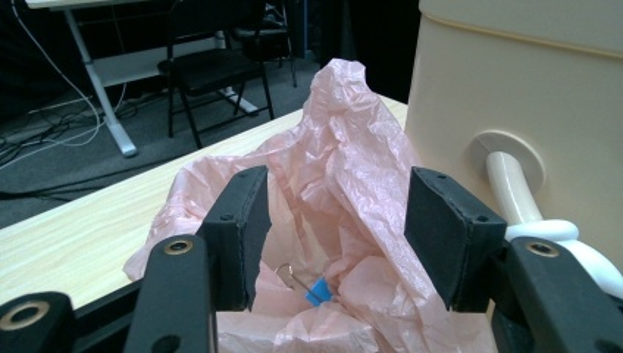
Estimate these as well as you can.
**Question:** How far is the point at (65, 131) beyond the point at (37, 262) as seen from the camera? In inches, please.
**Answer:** 58.2 inches

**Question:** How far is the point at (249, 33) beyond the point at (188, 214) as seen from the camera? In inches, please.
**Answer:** 68.2 inches

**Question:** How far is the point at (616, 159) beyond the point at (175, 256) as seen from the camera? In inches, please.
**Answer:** 2.1 inches

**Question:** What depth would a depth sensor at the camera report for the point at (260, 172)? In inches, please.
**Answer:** 4.2 inches

